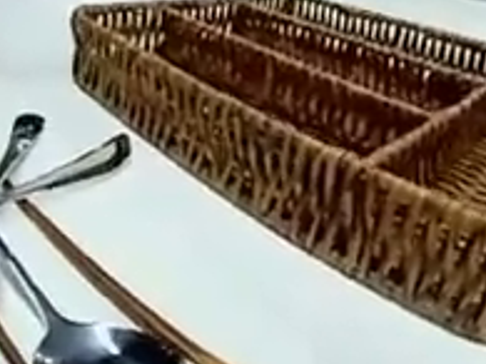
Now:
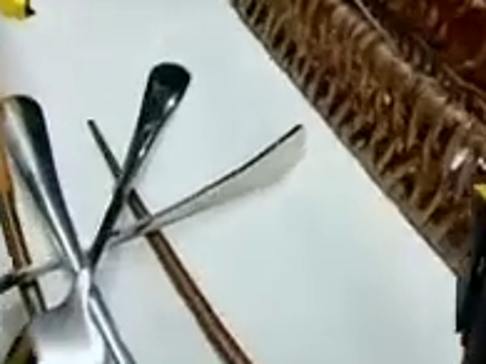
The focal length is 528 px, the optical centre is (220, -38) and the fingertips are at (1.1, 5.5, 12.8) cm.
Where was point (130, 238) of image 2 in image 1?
[7, 202]
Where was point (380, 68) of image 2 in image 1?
[189, 96]
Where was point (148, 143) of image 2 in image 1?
[16, 157]
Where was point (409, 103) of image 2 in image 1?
[213, 117]
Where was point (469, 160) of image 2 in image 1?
[263, 147]
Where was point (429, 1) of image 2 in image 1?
[225, 57]
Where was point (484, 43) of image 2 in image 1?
[267, 77]
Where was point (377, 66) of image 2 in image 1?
[187, 95]
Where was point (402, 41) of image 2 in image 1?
[209, 91]
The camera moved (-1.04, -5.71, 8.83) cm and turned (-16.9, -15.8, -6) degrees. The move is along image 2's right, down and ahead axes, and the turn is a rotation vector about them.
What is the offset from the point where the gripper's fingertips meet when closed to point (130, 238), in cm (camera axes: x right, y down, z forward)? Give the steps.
Same point in image 1: (7, 202)
Lens distortion: noticeable, but triangulation still works here
With the camera's turn undone = (7, 202) rotated by (16.9, 15.8, 6) degrees = (160, 9)
Shift in y = 9 - 238 = -229 px
Pixels from centre = 9 - (-38) = 47 px
Depth = (focal length * move down - pixels from centre * move ahead) / shift = (528 * (-5.71) - 47 * 8.83) / (-229) = (-3014.88 - 415.01) / (-229) = -3429.89 / (-229) = 15.0 cm
Right of the camera: about -2.8 cm
Down from the camera: about 8.9 cm
Offset = (right, down, depth) - fingertips = (-2.8, 8.9, 15.0) - (1.1, 5.5, 12.8) = (-3.9, 3.4, 2.2) cm
Between the fingers? no
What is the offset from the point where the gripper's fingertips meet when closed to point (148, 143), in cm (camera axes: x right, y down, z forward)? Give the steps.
Same point in image 1: (16, 157)
Lens distortion: too large to triangulate
Estimated depth: about 19.7 cm
Right of the camera: about -2.8 cm
Down from the camera: about 7.1 cm
Offset = (right, down, depth) - fingertips = (-2.8, 7.1, 19.7) - (1.1, 5.5, 12.8) = (-3.9, 1.6, 6.9) cm
Between the fingers? no
